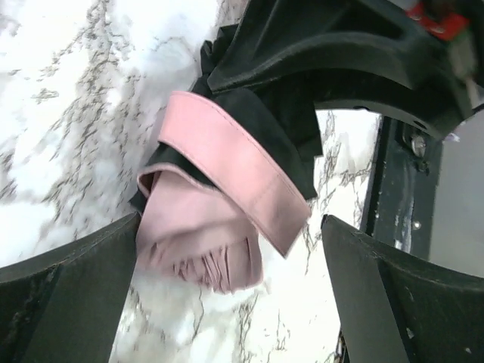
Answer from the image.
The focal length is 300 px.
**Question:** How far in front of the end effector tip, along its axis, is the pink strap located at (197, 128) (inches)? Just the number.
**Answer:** 0.9

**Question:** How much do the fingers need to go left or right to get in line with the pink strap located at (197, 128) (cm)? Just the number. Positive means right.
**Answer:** -1.4

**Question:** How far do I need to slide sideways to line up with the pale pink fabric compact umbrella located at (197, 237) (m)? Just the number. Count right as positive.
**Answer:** -0.014

